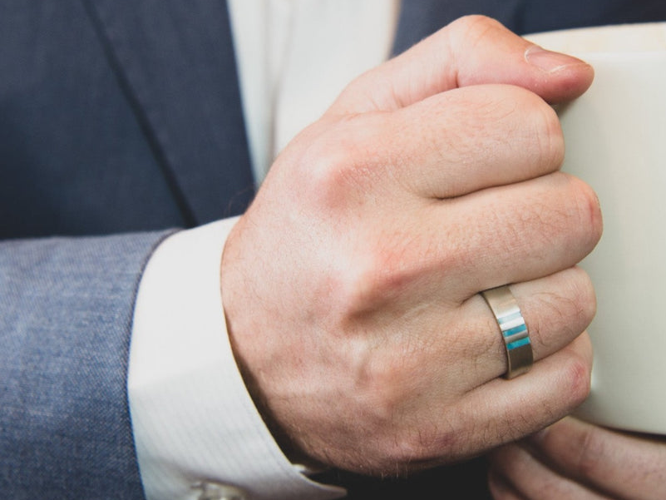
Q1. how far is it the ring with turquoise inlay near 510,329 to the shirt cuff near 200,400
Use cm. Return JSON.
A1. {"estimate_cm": 8.4}

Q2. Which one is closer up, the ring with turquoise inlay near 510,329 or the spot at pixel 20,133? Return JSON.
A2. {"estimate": "ring with turquoise inlay near 510,329"}

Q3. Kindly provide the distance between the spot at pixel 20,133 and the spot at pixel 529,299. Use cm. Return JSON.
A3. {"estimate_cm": 20.9}

